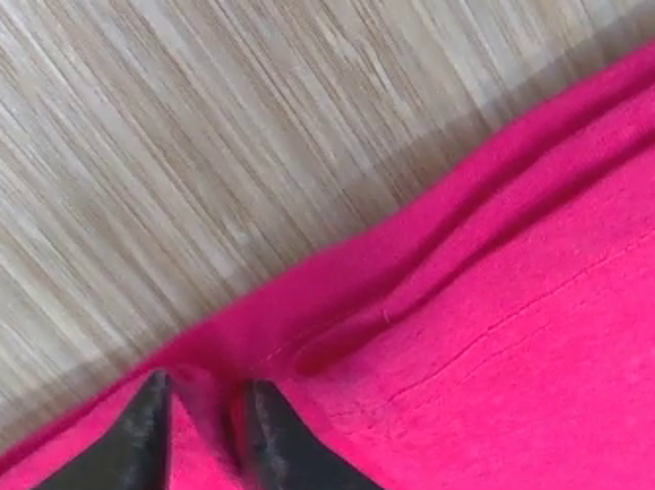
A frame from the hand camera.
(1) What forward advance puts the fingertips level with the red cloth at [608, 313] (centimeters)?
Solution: 1.4 centimeters
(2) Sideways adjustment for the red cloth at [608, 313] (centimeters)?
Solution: 7.9 centimeters right
